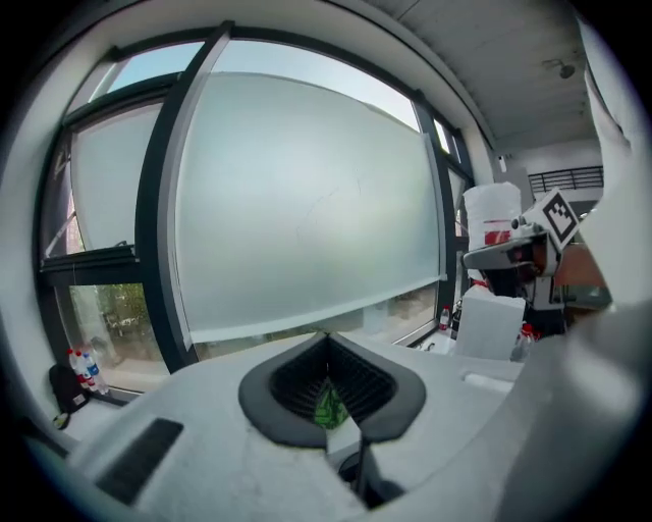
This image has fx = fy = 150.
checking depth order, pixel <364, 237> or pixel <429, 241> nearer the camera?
Pixel <364, 237>
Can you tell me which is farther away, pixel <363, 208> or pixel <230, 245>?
Pixel <363, 208>
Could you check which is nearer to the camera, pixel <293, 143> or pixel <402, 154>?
Pixel <293, 143>
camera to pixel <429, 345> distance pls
84.5 cm
